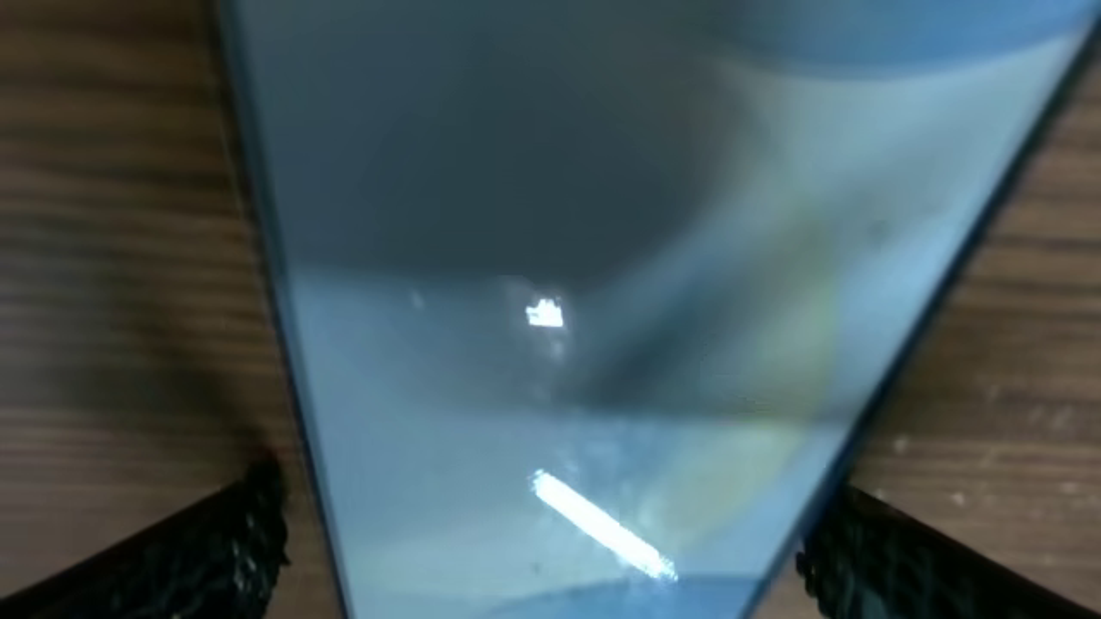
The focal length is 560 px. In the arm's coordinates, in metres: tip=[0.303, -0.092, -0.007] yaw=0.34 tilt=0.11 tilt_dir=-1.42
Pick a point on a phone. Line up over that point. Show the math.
Phone: at (621, 207)
Where the gripper would land: (546, 504)
Error right in the image ≈ 0.008 m
Error up in the image ≈ 0.055 m
Image right, in the arm's axes = (cos(yaw), sin(yaw)) = (cos(0.34), sin(0.34)) = (0.943, 0.333)
Image up, in the arm's axes = (-sin(yaw), cos(yaw)) = (-0.333, 0.943)
Move = error right × image right + error up × image up = 0.008 × (0.943, 0.333) + 0.055 × (-0.333, 0.943) = (-0.011, 0.055) m
New position = tip + move = (0.303, -0.092) + (-0.011, 0.055) = (0.292, -0.037) m
Length of the move = √((-0.011)² + 0.055²) = 0.056 m
Lined up before moving (within 0.02 m)? 0.056 ≥ 0.02, so no
